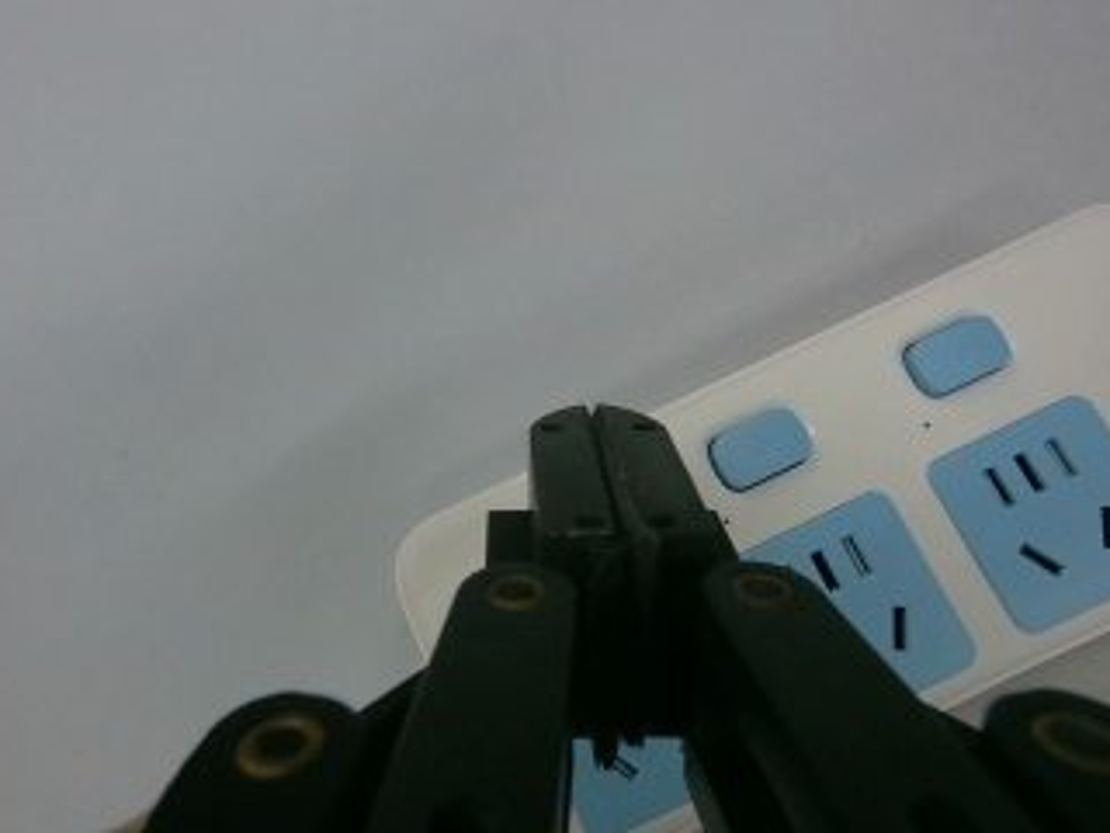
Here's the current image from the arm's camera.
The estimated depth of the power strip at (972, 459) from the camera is six inches.
